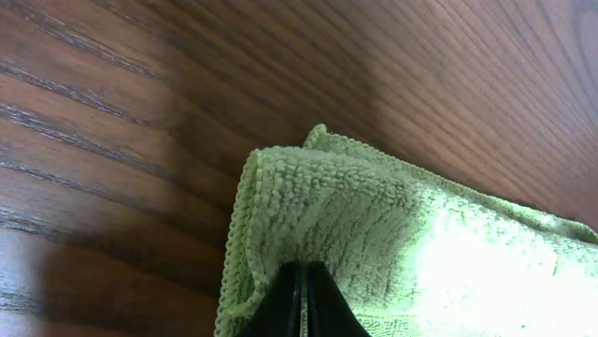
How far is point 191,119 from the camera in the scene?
84 mm

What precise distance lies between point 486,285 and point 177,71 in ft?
0.516

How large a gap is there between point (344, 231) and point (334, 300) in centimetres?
3.2

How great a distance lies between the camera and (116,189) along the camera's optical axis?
7.5 centimetres

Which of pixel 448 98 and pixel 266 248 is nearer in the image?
pixel 266 248

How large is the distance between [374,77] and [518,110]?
0.110 meters

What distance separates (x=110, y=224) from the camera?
7.5cm

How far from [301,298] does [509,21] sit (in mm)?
182

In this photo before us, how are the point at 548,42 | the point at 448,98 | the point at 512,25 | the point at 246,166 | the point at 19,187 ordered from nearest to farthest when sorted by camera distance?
the point at 19,187 → the point at 246,166 → the point at 448,98 → the point at 512,25 → the point at 548,42

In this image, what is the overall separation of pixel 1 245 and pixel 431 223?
124mm

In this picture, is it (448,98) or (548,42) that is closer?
(448,98)

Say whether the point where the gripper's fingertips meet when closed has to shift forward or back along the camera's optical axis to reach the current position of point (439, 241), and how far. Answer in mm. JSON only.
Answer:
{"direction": "forward", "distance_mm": 23}

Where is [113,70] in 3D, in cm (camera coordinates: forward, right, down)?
(7.4, -4.6, -2.4)

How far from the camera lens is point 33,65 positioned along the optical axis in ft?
0.218

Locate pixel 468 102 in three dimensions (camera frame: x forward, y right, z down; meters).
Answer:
(0.147, 0.082, -0.033)

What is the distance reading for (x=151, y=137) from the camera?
7.9 centimetres

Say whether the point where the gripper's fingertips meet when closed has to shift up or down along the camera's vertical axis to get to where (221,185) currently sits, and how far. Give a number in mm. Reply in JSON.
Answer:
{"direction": "up", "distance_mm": 29}

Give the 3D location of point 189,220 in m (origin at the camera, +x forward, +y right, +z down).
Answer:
(0.084, -0.031, 0.014)

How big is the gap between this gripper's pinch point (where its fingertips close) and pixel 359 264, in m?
0.022

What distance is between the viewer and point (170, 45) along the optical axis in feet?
0.263

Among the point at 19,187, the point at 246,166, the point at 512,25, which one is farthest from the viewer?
the point at 512,25

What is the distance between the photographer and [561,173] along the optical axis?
0.668 ft

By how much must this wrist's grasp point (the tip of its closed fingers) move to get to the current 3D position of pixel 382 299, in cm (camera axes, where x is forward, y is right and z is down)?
(1.6, 3.1, 1.4)

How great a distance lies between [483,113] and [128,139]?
15.9 cm

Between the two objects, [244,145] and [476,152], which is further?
[476,152]

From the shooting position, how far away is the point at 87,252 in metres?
0.073

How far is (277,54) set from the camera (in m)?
0.096
